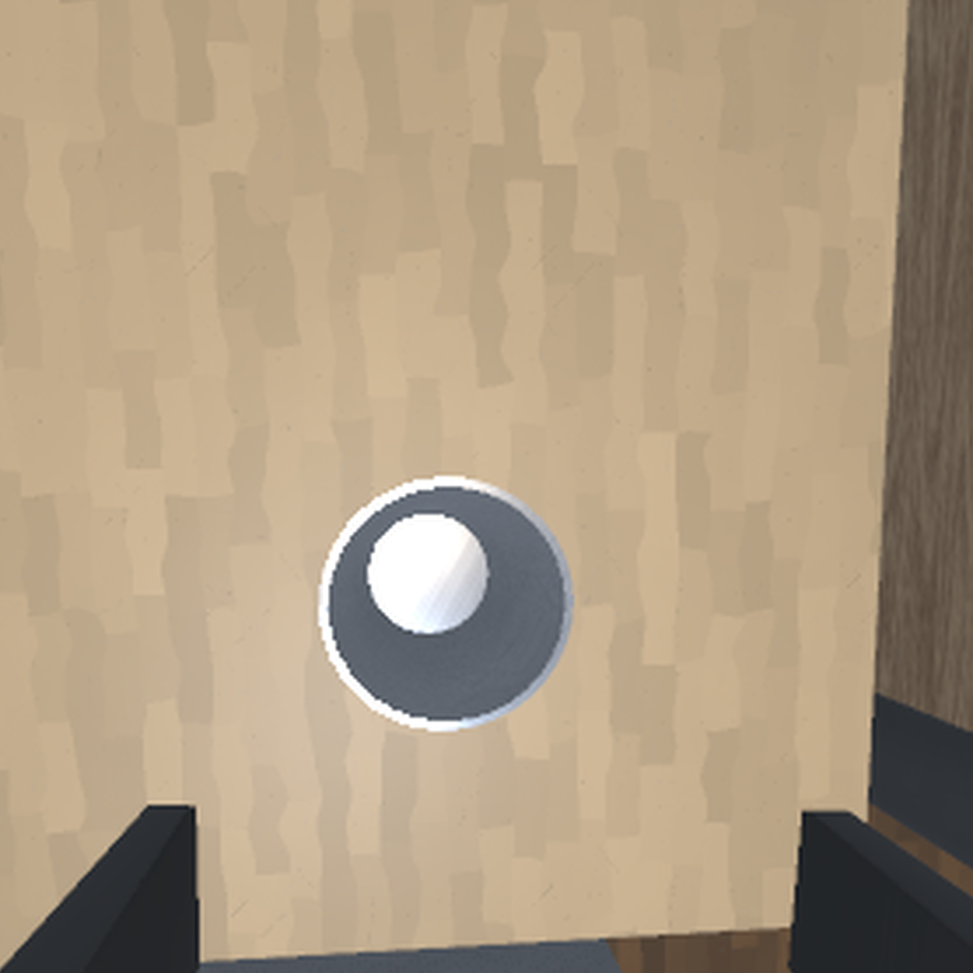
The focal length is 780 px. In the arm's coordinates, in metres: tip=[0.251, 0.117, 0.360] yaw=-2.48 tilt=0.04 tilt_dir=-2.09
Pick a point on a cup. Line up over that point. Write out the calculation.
Cup: pixel (446, 603)
Going straight down, the gripper lands at: (410, 596)
Error right in the image ~ 0.017 m
Error up in the image ~ -0.002 m
Image right, in the arm's axes = (cos(yaw), sin(yaw)) = (cos(-2.48), sin(-2.48)) = (-0.789, -0.614)
Image up, in the arm's axes = (-sin(yaw), cos(yaw)) = (0.614, -0.789)
Move = error right * image right + error up * image up = 0.017 * (-0.789, -0.614) + (-0.002) * (0.614, -0.789) = (-0.015, -0.009) m
New position = tip + move = (0.251, 0.117) + (-0.015, -0.009) = (0.236, 0.108) m
Length of the move = sqrt((-0.015)**2 + (-0.009)**2) = 0.017 m
Lined up before moving (within 0.02 m)? 0.017 < 0.02, so yes
